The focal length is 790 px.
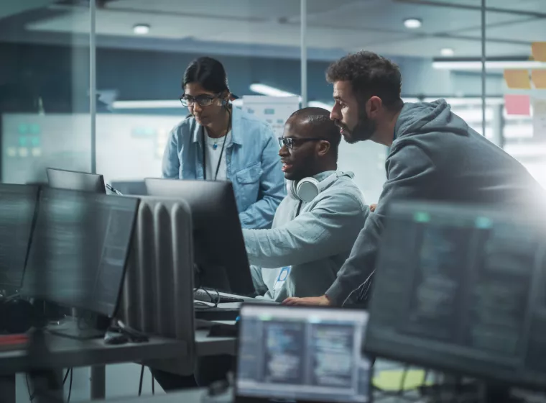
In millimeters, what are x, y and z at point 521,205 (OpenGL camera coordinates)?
(673, -11, -2143)

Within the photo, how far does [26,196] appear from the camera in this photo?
2.36 m

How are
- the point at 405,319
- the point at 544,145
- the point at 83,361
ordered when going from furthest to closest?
1. the point at 544,145
2. the point at 83,361
3. the point at 405,319

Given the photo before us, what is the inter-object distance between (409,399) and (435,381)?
84 millimetres

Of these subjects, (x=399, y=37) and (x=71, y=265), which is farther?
(x=399, y=37)

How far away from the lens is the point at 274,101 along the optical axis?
178 inches

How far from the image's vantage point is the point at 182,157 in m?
3.32

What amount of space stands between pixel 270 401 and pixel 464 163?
97 cm

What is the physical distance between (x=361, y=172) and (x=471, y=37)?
3.62 ft

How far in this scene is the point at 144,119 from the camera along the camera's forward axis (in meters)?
4.68

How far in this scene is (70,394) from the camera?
3.04m

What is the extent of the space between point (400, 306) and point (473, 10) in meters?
4.11

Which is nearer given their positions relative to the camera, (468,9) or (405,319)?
(405,319)

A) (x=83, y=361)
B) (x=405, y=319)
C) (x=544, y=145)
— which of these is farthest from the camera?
(x=544, y=145)

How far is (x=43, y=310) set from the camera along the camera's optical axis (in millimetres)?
2307

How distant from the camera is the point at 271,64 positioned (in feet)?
16.4

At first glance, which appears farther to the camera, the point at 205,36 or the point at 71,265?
the point at 205,36

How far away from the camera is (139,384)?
361cm

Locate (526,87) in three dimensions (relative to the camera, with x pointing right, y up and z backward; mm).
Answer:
(1569, 704, -4898)

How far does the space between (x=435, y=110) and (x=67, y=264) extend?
1.08 m

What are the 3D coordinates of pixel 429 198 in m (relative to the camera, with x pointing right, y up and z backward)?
(0.42, 0.01, -2.11)

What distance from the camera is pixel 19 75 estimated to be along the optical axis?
14.7ft

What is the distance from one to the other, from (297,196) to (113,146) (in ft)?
6.82
